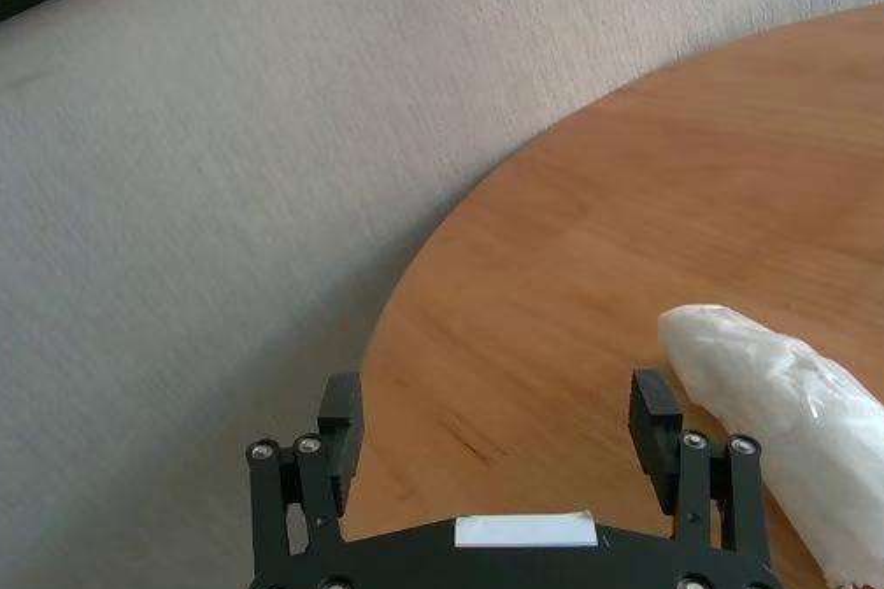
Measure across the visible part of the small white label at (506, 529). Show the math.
Actual size ~ 2.2 cm
Opposite edges: (455, 529), (593, 529)
Apparent size = 593 - 455 = 138 px
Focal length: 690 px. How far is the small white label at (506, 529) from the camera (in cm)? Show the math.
Depth = focal length * actual size / apparent size = 690 * 2.2 / 138 = 11.0 cm
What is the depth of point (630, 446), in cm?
29.4
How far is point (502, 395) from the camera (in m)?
0.344
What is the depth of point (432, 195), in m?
0.547
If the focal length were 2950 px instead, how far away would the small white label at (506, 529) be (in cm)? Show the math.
Depth = focal length * actual size / apparent size = 2950 * 2.2 / 138 = 47.0 cm
